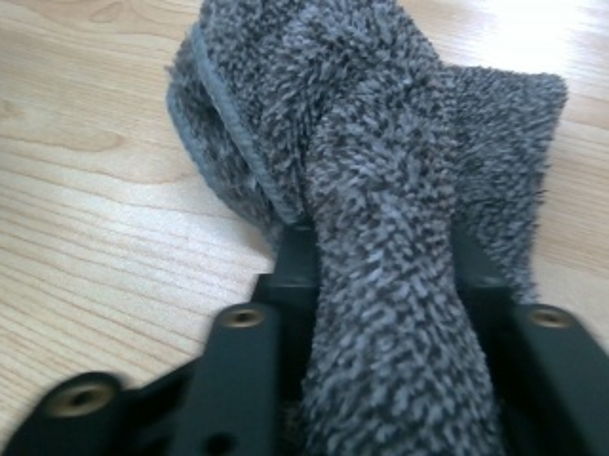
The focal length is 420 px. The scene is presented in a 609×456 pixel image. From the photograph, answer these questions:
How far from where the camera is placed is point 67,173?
5.77 inches

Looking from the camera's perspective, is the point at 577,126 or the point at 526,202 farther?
the point at 577,126

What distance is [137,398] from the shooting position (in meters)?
0.06

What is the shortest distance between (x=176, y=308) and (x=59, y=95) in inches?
4.02

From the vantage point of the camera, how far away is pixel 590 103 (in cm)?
13.4

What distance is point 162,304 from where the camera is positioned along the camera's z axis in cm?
12.1

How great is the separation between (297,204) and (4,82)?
0.488 feet

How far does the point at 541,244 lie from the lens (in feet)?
0.35

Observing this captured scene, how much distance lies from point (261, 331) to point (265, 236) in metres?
0.05

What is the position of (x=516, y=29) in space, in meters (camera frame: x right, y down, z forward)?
(0.083, -0.078, 0.154)

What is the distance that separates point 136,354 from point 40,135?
92mm

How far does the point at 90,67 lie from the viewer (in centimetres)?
16.9

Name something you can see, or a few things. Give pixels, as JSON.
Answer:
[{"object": "grey fluffy cloth", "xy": [383, 190]}]

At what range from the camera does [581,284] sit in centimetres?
10.9

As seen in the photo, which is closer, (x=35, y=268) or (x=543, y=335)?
(x=543, y=335)

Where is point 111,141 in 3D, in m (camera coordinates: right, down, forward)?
(-0.067, -0.030, 0.151)

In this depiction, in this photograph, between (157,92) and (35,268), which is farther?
(157,92)

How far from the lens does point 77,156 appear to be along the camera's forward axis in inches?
5.88
